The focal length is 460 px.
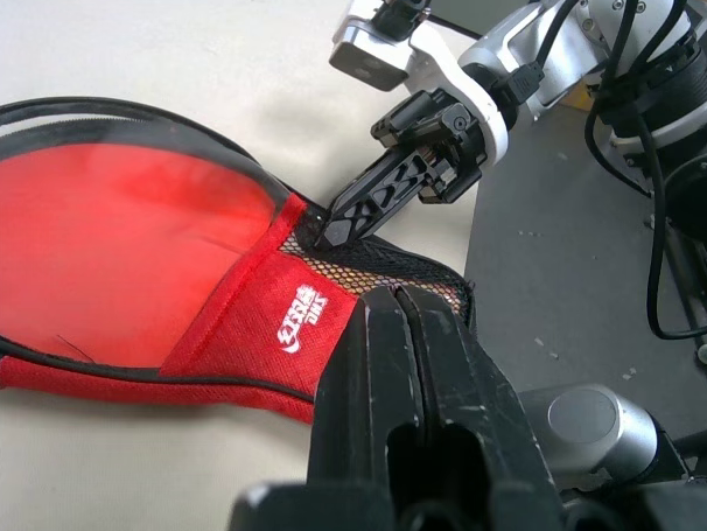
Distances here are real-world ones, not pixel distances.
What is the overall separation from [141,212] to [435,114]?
0.518 feet

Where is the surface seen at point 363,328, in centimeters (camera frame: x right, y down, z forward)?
(0.2, 1.0, 7.4)

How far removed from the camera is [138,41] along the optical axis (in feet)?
1.20

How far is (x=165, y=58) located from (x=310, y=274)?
0.25 m

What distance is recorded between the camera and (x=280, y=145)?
0.32m

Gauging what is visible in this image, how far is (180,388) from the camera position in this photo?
0.18 m

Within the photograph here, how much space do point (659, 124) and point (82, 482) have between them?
33.3 centimetres

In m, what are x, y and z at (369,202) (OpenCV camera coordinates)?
(0.008, -0.033, 0.240)

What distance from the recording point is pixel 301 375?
19.7cm

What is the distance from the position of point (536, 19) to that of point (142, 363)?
264mm

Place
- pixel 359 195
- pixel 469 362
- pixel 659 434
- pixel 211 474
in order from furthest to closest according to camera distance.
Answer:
pixel 659 434, pixel 359 195, pixel 211 474, pixel 469 362

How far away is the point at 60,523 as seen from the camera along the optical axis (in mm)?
154

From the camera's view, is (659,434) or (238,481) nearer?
(238,481)

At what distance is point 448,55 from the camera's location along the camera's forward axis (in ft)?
0.75

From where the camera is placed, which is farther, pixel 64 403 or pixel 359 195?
pixel 359 195

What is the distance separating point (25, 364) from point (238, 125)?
0.21m

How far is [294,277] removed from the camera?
0.741 feet

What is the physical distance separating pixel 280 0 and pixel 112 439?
47.3 cm

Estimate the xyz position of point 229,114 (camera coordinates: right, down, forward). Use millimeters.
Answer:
(-90, -109, 332)

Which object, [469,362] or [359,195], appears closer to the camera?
[469,362]

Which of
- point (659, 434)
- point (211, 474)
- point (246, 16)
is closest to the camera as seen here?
point (211, 474)

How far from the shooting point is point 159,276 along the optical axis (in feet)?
0.71

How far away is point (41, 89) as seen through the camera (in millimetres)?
289
